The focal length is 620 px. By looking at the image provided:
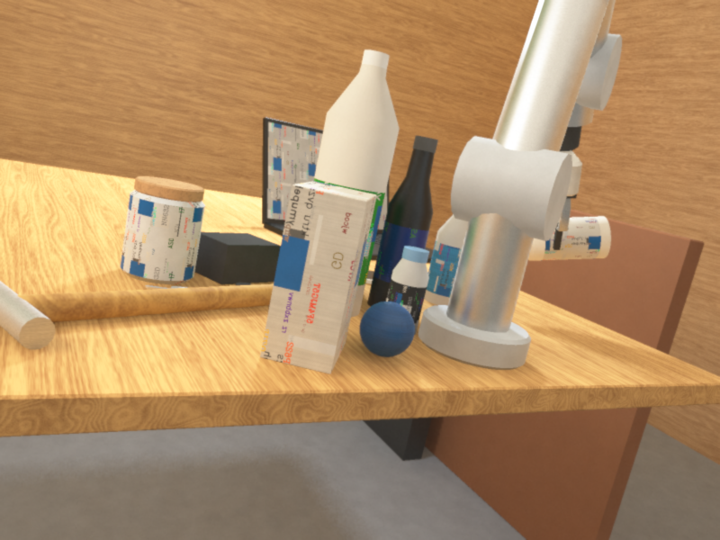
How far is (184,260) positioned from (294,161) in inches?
25.33

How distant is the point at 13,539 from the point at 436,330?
146.6cm

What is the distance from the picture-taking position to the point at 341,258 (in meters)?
0.53

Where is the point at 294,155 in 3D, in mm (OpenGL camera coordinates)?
(-141, 247, -1328)

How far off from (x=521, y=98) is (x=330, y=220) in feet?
0.92

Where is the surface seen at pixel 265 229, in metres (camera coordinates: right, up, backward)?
(-0.194, 0.084, -1.269)

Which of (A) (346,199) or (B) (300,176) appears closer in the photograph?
(A) (346,199)

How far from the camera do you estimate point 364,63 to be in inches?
28.05

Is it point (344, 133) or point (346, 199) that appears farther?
point (344, 133)

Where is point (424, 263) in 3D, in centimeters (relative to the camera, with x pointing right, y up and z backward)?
(7.5, 0.8, -71.8)

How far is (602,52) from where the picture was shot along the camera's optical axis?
0.78 meters

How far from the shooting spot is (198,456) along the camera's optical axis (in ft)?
7.02

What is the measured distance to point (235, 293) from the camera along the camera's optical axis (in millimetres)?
672

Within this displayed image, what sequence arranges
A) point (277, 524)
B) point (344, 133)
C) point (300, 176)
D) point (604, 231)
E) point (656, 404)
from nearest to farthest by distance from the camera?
point (344, 133) → point (656, 404) → point (604, 231) → point (300, 176) → point (277, 524)

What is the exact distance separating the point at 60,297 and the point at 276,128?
2.744 ft

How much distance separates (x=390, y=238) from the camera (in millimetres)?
799

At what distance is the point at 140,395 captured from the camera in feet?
1.45

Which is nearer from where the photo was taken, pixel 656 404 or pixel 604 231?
pixel 656 404

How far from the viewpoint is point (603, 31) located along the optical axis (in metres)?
0.76

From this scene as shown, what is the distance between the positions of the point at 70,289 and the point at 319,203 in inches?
11.59

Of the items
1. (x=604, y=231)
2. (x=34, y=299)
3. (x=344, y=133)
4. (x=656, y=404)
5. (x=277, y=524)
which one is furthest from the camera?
(x=277, y=524)

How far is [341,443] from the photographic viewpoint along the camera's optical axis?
2455mm

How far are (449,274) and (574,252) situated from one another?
21.1cm
